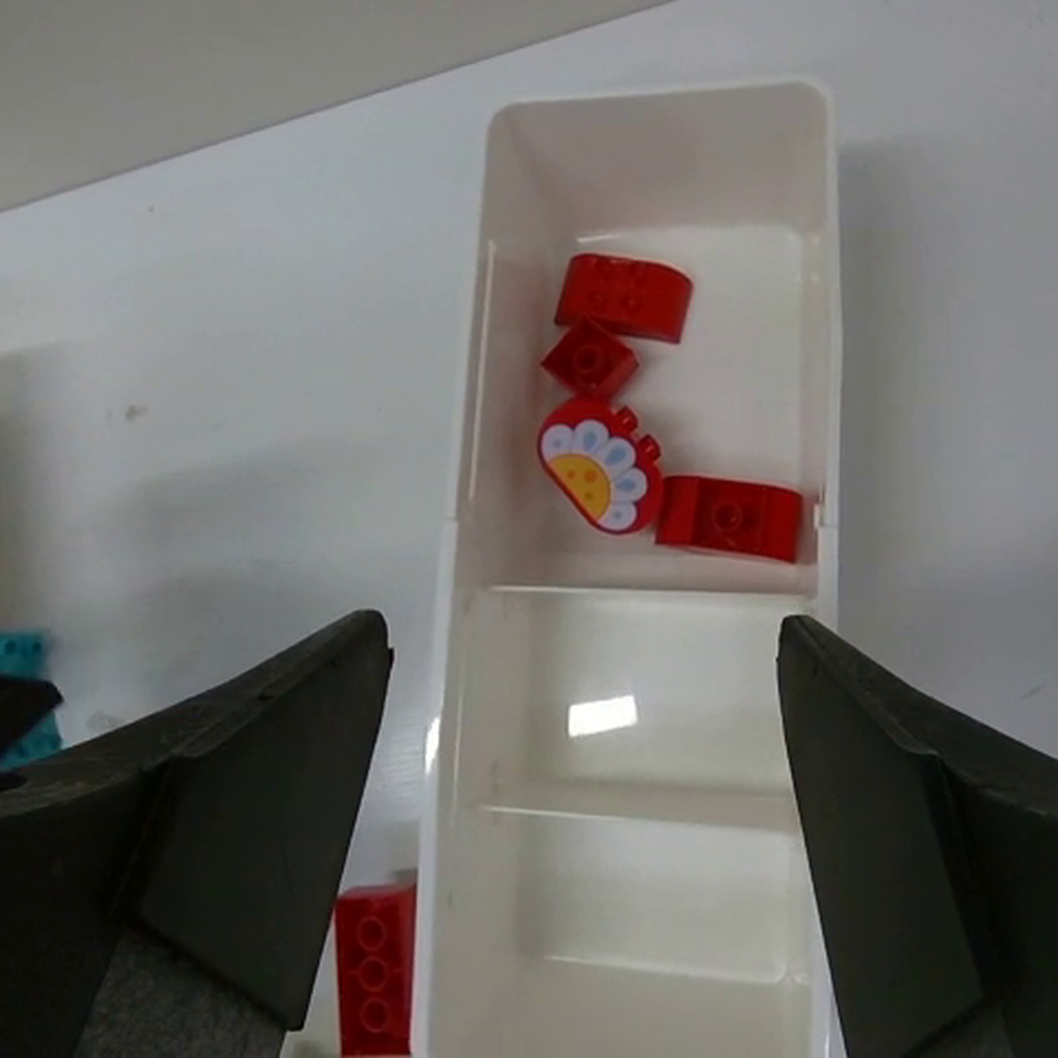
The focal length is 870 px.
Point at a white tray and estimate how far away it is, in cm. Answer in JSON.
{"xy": [620, 898], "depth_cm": 38.1}
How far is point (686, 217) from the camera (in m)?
0.416
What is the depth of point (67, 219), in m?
0.496
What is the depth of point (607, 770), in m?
0.391
